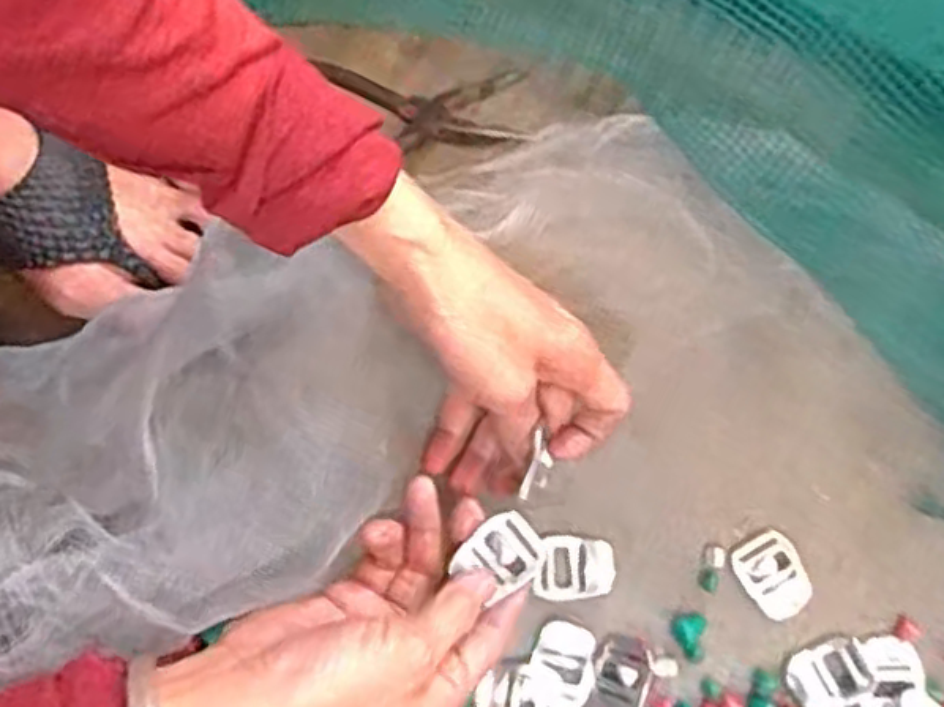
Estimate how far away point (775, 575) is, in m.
0.47
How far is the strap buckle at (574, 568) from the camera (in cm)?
47.3
